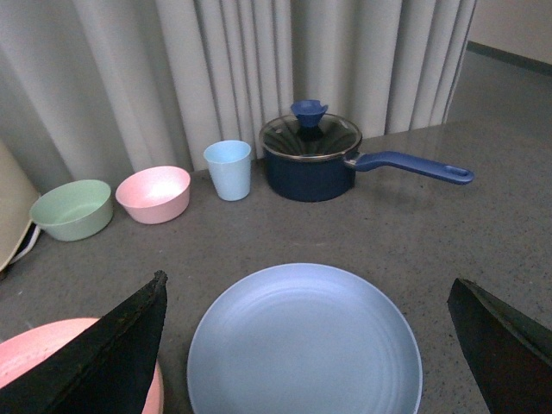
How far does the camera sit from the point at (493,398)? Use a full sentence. Measured from the camera, the point at (493,398) is 8.3 cm away.
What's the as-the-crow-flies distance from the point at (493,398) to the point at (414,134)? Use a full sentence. Measured in 3D, the distance from the point at (493,398) to the point at (414,134) is 72.0 cm.
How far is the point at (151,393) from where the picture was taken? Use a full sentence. Relative to the camera, the point at (151,393) sits at a depth of 30.7 cm.
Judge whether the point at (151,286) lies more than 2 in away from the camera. yes
